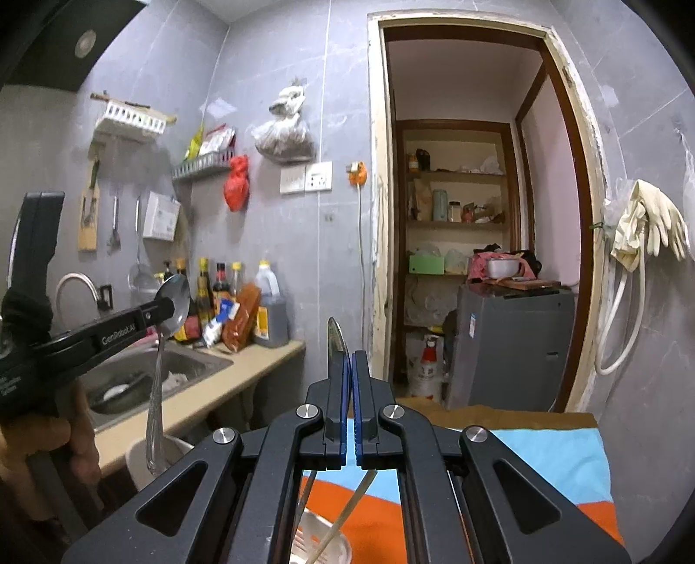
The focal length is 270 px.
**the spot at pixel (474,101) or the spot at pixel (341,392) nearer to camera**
the spot at pixel (341,392)

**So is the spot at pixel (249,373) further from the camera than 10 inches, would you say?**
yes

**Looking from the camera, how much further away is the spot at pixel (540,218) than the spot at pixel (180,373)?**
~26.1 inches

